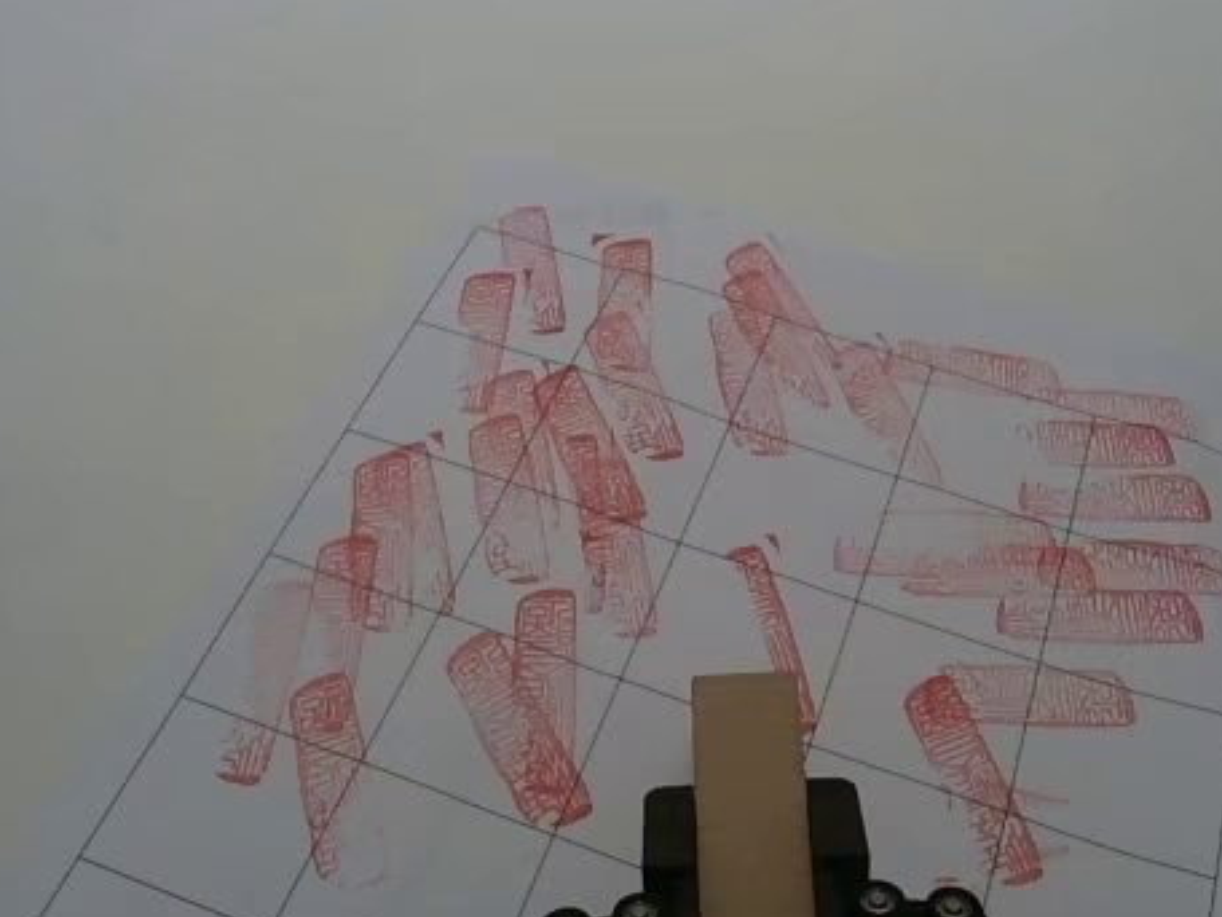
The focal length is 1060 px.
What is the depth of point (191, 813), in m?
0.196
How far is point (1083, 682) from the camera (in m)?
0.217
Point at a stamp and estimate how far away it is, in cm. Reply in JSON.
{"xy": [515, 733], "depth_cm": 20.6}
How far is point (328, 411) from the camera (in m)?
0.238
